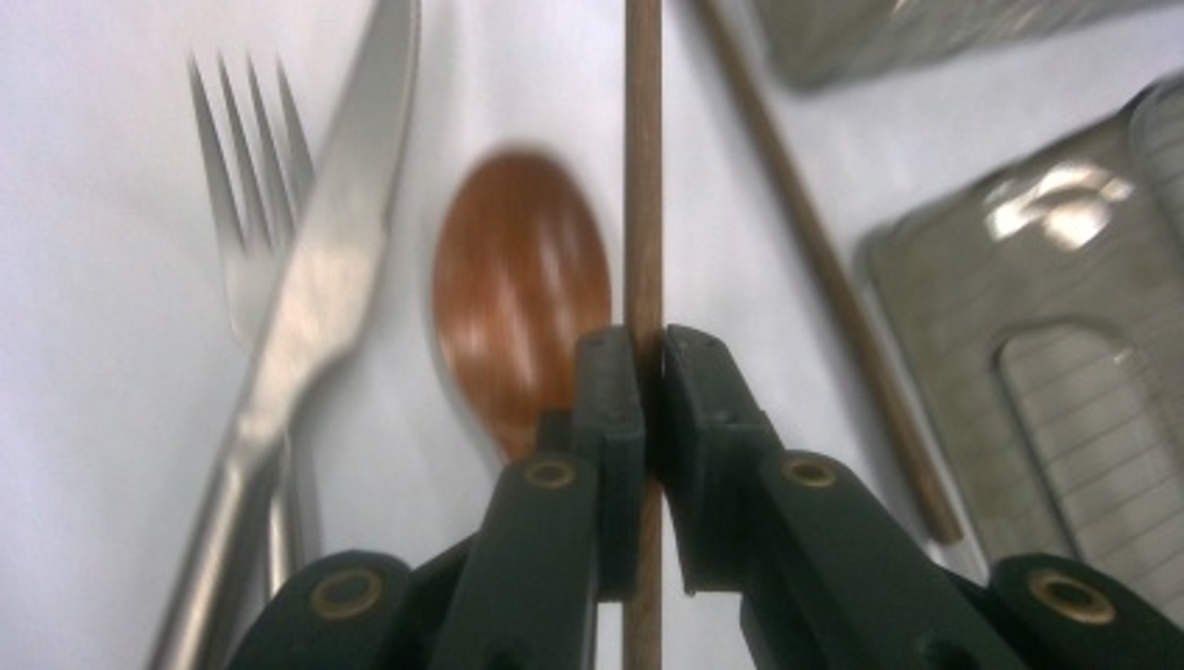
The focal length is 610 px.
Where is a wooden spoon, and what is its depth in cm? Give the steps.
Location: (520, 291)
Edges: (434, 305), (610, 305)
Apparent size = 610 - 434 = 176 px
Real size ≈ 4.0 cm
Distance from the camera = focal length * real size / apparent size = 610 * 4.0 / 176 = 13.9 cm
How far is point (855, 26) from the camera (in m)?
0.143
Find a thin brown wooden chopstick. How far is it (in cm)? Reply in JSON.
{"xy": [939, 515], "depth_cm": 16.3}
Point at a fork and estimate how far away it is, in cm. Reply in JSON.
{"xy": [258, 235], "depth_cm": 14.2}
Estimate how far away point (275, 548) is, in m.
0.131
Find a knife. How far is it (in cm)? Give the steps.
Location: (333, 263)
Edges: (265, 328), (342, 354)
Apparent size = sqrt((342 - 265)^2 + (354 - 328)^2) = 81 px
Real size ≈ 1.8 cm
Distance from the camera = focal length * real size / apparent size = 610 * 1.8 / 81 = 13.6 cm
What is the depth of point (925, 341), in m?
0.156
